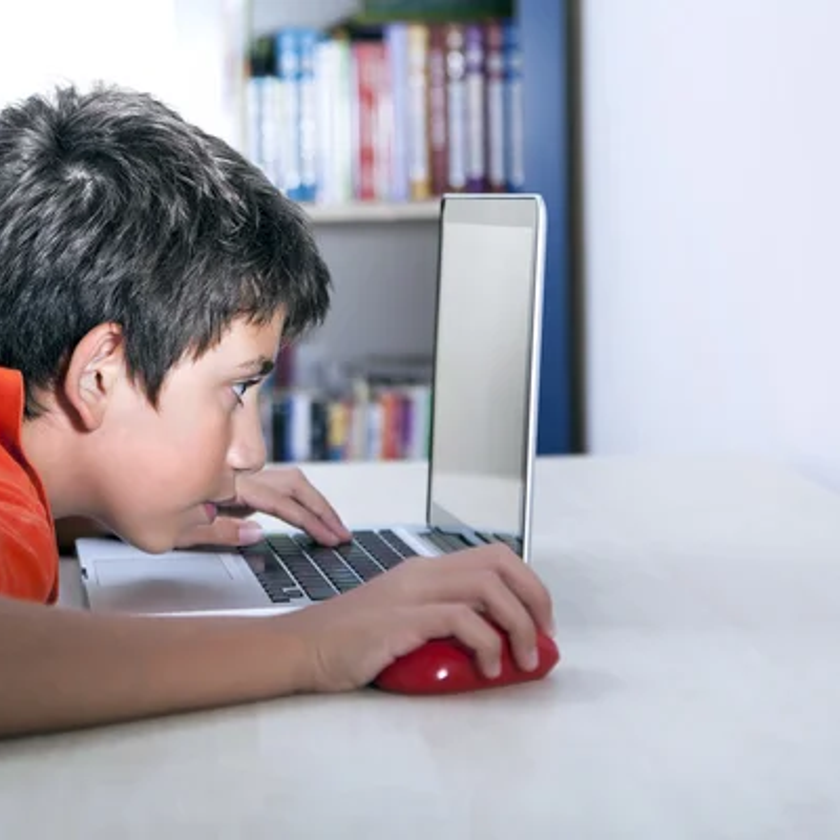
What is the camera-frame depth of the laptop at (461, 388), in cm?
120.9
